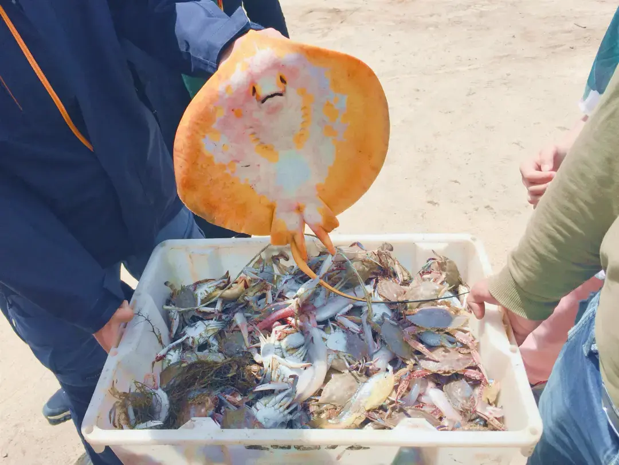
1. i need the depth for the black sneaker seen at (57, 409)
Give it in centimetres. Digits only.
143.8
